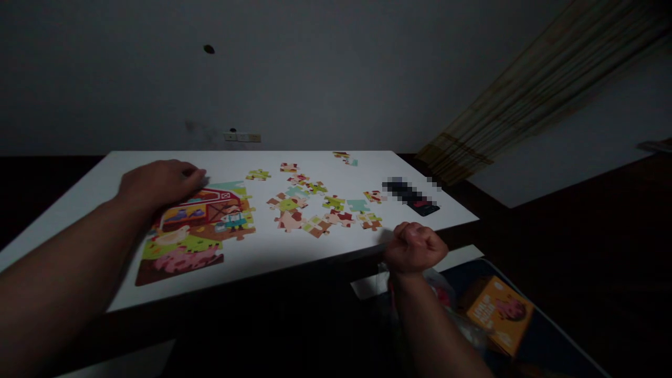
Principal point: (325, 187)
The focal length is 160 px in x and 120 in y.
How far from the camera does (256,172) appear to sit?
438mm

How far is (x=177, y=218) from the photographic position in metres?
0.30

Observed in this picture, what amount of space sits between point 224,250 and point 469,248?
0.93 m

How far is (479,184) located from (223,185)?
2214 millimetres

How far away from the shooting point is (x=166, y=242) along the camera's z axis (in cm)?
26.6

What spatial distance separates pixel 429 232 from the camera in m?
0.25

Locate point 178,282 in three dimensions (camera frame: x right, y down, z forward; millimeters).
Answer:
(-207, 178, 228)

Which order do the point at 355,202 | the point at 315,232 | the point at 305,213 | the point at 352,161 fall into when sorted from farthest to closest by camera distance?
1. the point at 352,161
2. the point at 355,202
3. the point at 305,213
4. the point at 315,232

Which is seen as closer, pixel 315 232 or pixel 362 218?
pixel 315 232

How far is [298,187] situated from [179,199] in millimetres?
241

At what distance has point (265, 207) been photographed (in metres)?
0.36

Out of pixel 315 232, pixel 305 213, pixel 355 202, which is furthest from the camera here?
pixel 355 202

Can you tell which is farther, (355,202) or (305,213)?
(355,202)

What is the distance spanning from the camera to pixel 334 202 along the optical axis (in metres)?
0.40

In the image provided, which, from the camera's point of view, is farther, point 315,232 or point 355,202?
point 355,202

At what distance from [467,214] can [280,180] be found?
0.54 meters

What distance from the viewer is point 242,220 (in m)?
0.32

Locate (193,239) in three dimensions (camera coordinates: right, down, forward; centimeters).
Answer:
(-22.7, 11.9, 27.9)

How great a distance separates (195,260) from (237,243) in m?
0.06

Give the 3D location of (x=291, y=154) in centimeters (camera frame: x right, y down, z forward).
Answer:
(-11.6, -14.6, 55.4)

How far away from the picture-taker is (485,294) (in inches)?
20.52

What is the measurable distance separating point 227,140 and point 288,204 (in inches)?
46.96

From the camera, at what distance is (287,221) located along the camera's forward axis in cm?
33.6
